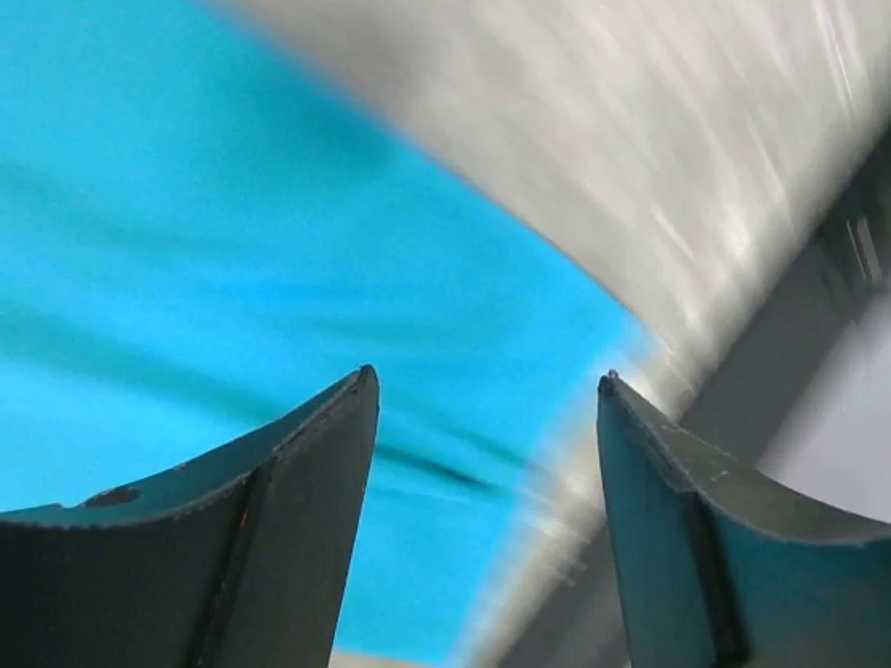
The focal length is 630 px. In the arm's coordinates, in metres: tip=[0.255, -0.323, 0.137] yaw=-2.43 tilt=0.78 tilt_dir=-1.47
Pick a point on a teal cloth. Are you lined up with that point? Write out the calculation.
Teal cloth: at (221, 241)
Spot straight below the gripper: (347, 282)
Offset right in the image ≈ -0.045 m
Offset up in the image ≈ 0.021 m
Image right, in the arm's axes = (cos(yaw), sin(yaw)) = (cos(-2.43), sin(-2.43)) = (-0.757, -0.653)
Image up, in the arm's axes = (-sin(yaw), cos(yaw)) = (0.653, -0.757)
Move = offset right × image right + offset up × image up = -0.045 × (-0.757, -0.653) + 0.021 × (0.653, -0.757) = (0.048, 0.013) m
Target = tip + move = (0.255, -0.323) + (0.048, 0.013) = (0.303, -0.310) m
Distance to move = √(0.048² + 0.013²) = 0.050 m
Lined up (within 0.02 m)? 0.050 ≥ 0.02, so no
